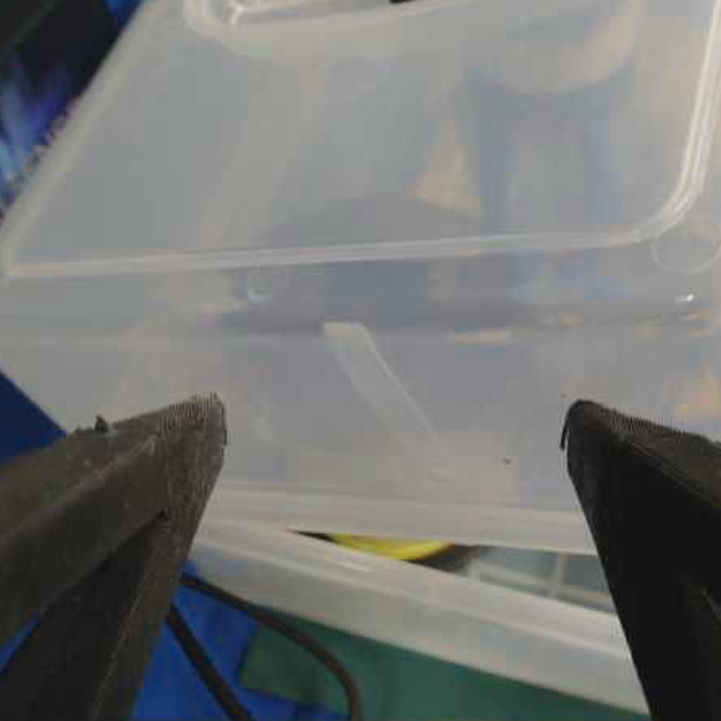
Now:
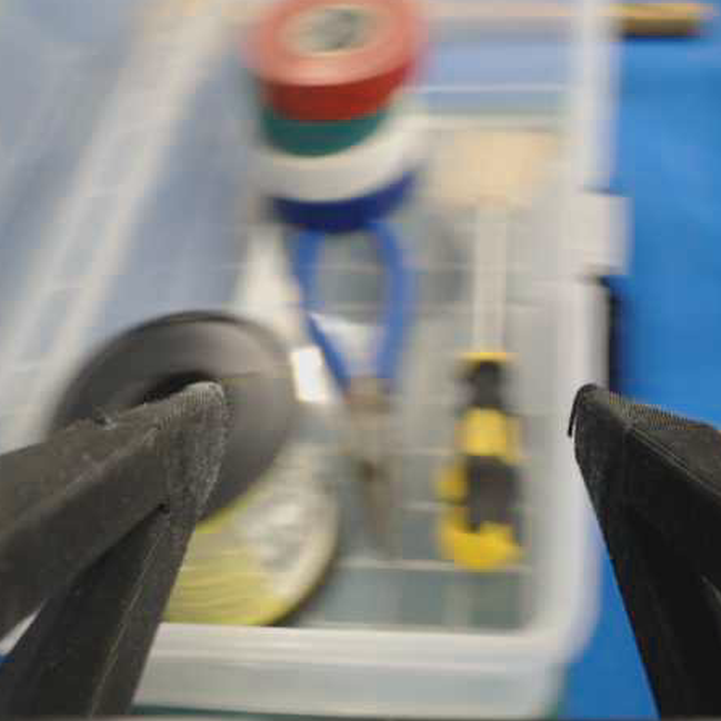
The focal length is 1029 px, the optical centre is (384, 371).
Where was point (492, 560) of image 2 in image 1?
hidden
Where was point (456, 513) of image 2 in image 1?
hidden
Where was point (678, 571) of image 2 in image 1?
on the gripper
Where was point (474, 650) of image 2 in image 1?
hidden
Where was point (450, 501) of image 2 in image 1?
hidden
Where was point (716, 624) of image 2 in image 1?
on the gripper
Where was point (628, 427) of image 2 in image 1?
on the gripper
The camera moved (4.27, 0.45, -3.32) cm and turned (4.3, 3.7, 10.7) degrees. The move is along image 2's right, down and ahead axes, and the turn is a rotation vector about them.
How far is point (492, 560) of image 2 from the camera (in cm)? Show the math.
Same point in image 1: hidden, so can't triangulate
Depth ≈ 33.3 cm
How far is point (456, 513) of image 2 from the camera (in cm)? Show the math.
Same point in image 1: hidden, so can't triangulate
Depth ≈ 33.8 cm
